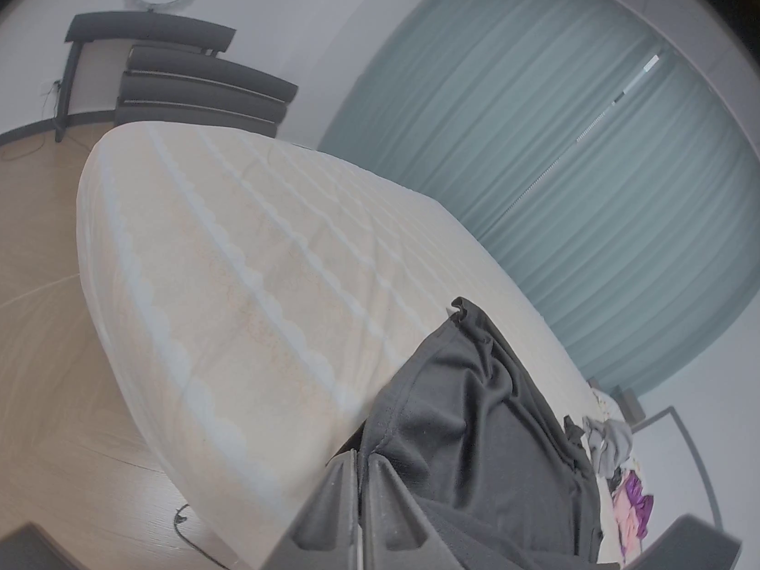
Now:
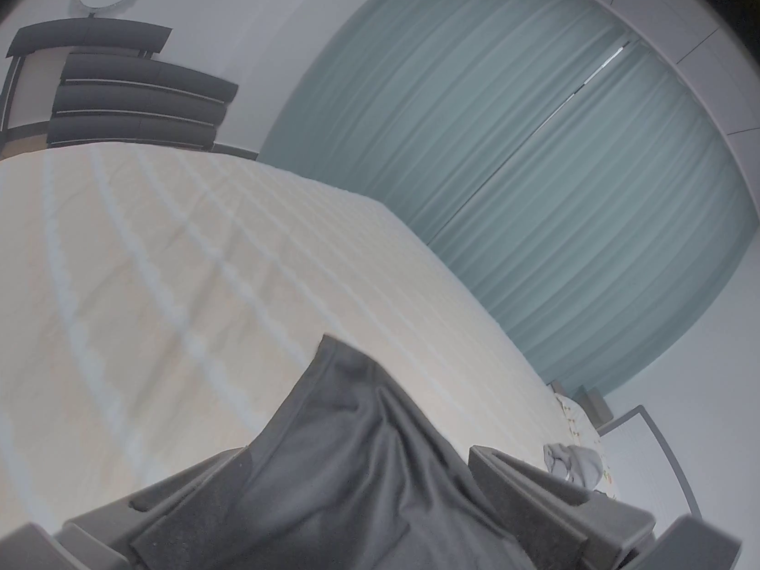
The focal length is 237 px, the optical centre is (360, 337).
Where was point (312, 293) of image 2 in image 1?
[426, 266]
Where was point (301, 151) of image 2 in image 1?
[356, 151]
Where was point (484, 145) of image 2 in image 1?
[530, 151]
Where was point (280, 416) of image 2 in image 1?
[438, 329]
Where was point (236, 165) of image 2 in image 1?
[338, 165]
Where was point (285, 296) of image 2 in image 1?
[414, 264]
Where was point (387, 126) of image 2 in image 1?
[438, 130]
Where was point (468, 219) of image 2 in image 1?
[514, 221]
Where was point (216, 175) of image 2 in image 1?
[333, 172]
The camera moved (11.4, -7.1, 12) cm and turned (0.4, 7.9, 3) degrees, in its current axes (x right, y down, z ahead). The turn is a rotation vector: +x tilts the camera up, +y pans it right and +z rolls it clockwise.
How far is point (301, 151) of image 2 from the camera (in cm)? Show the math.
Same point in image 1: (356, 151)
Lens distortion: too large to triangulate
Depth by eye ≈ 151.8 cm
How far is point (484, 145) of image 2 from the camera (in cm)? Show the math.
Same point in image 1: (530, 151)
Lens distortion: too large to triangulate
Depth by eye ≈ 105.0 cm
